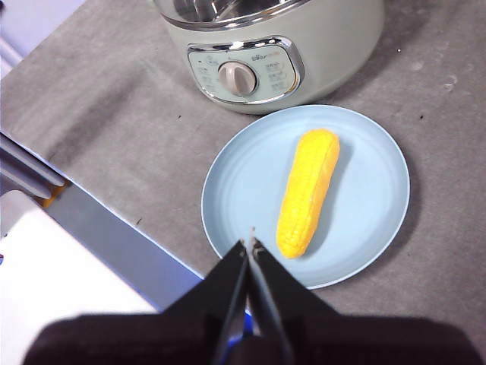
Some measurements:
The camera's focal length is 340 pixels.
Prompt: Is the corn narrow enough for the jaws at an opening of 0.074 m? True or false?
Response: True

Prompt: Given the location of the plate near x=365, y=205, what camera-frame translation (left/right, up/down, forward/back) would bring the corn near x=316, y=156 to it? I need it in m. No need to be exact. Use signs: + is right and up and forward.
Response: 0.05, -0.05, 0.00

